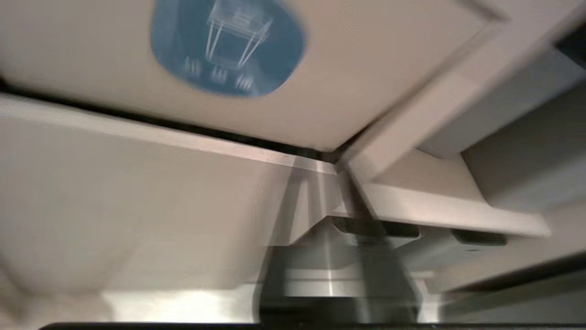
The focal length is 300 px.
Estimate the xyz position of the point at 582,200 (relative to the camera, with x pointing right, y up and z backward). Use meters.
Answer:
(0.704, -0.073, -0.712)

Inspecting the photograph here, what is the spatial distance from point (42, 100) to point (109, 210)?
15.6 cm

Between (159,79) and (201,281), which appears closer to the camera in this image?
(159,79)

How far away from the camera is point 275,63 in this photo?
201 millimetres

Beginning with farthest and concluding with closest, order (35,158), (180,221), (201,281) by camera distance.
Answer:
(201,281) → (180,221) → (35,158)

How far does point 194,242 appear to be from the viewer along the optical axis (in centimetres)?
44.8

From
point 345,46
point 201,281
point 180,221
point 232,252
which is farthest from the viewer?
point 201,281

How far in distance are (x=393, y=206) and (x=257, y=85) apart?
0.399m

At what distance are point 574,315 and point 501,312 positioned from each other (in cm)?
18.2

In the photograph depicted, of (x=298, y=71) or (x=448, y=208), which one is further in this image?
(x=448, y=208)

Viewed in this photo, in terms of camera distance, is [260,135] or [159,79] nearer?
[159,79]

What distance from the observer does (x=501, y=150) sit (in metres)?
0.675

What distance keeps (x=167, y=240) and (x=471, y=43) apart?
42.4 cm

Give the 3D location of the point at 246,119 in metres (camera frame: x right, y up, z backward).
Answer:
(-0.038, 0.043, -0.254)

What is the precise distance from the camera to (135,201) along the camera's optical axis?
32.1 cm

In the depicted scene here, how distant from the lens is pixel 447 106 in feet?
0.819

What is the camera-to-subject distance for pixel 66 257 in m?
0.434

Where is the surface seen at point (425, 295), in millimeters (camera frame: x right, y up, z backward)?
(478, -452, -1058)

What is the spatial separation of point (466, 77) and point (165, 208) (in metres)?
0.324

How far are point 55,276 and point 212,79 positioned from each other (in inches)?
19.99

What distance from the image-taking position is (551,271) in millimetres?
794

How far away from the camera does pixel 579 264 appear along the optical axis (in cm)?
75.0

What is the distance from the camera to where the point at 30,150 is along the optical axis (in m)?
0.230
